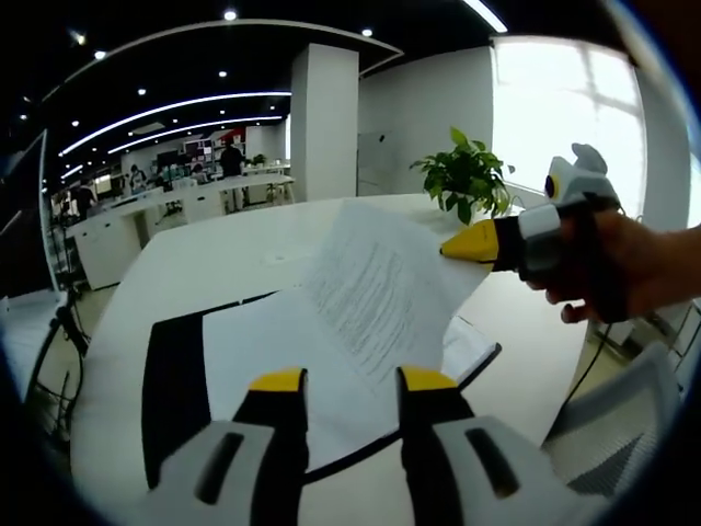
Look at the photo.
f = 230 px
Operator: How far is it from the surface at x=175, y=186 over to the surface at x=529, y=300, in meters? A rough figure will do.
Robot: Close to 6.2m.
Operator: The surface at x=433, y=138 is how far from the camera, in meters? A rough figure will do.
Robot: Roughly 2.5m.
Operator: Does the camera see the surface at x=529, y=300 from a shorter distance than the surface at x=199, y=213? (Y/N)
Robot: Y
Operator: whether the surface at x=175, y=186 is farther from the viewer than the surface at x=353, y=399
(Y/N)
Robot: Y
